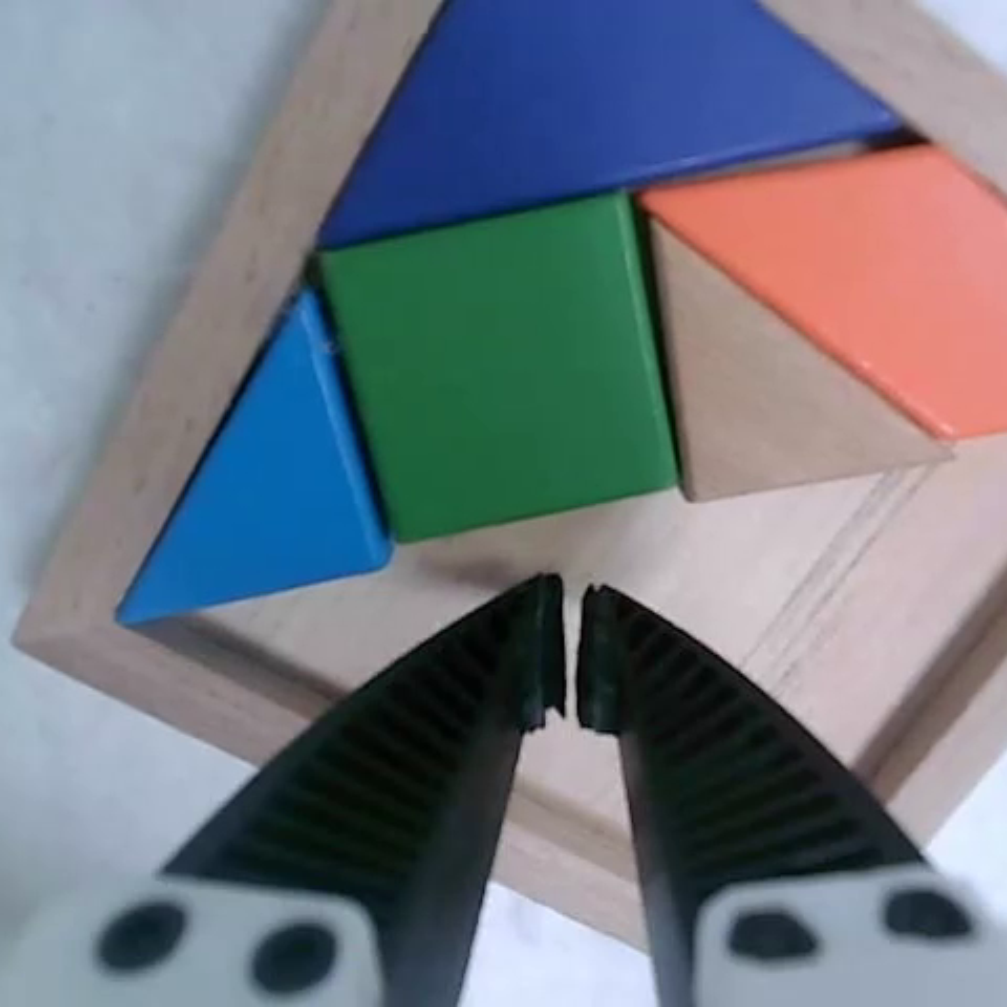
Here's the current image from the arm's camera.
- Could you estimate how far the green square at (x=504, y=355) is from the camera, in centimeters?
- 11.4 centimeters
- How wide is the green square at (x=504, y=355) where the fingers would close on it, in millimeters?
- 37 millimeters
